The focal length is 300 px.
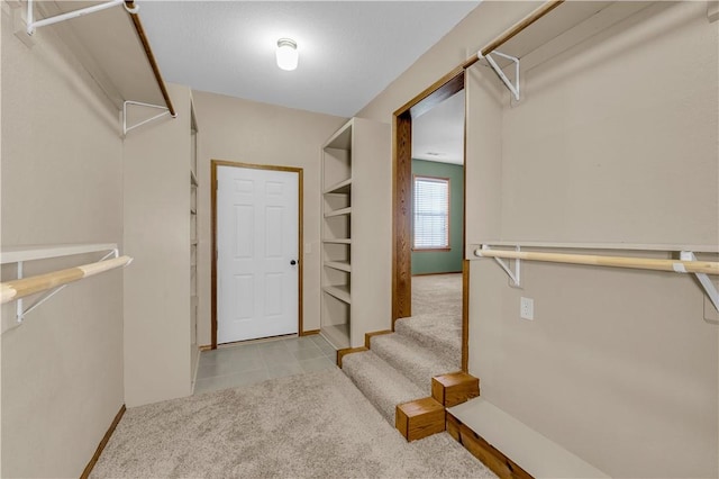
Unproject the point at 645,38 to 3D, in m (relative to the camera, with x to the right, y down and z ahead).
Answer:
(1.21, -0.85, 1.27)

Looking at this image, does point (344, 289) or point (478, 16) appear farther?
point (344, 289)

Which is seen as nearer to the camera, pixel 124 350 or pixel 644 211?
pixel 644 211

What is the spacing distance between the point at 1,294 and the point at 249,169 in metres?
3.03

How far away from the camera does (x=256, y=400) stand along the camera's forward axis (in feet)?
7.43

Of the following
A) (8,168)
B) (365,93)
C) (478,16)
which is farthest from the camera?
(365,93)

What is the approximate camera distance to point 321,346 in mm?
3381

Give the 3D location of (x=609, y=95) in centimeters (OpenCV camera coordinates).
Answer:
(116, -67, 139)

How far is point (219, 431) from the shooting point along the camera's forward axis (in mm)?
1918

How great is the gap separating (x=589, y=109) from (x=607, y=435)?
1.52 meters

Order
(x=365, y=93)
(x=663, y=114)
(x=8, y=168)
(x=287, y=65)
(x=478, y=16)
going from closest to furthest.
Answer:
(x=8, y=168) → (x=663, y=114) → (x=478, y=16) → (x=287, y=65) → (x=365, y=93)

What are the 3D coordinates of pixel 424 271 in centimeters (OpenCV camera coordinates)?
(141, 70, 658)

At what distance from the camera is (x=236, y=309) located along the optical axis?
3.46 meters

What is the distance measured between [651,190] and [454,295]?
3154mm

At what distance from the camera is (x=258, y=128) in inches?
139

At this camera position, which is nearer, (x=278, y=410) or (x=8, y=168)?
(x=8, y=168)

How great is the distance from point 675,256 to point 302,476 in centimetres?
194

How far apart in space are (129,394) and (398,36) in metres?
3.35

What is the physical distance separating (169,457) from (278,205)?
2.55 metres

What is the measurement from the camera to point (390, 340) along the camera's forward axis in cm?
277

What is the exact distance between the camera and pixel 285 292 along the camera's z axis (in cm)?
370

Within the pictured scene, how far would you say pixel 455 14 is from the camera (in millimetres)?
2148

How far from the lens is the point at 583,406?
1.44 meters
